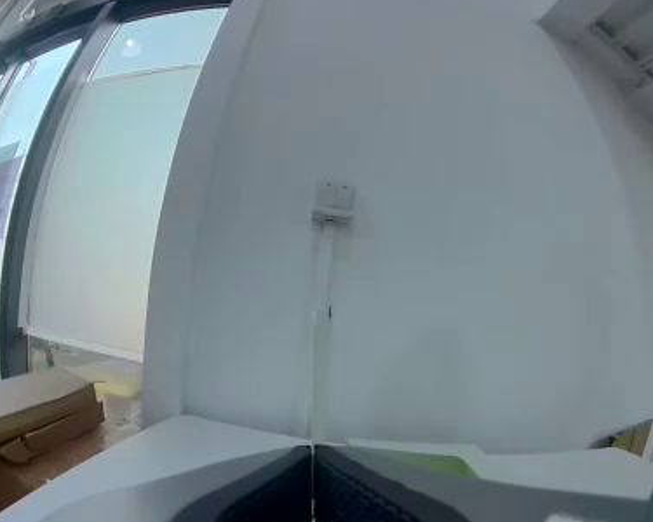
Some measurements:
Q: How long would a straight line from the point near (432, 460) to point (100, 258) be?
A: 1186 millimetres
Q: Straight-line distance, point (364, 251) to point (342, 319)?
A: 153 millimetres
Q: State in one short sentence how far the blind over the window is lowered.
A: The blind is lowered over most of the window, leaving gaps at the top and bottom.
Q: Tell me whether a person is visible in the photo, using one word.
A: No
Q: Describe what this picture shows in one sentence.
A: A wide-angle view shows a white tabletop against a plain white wall with a switch or socket plate on it, a tall window with a pale blind on the left, cardboard at the lower left, and dark gripper parts at the bottom edge.
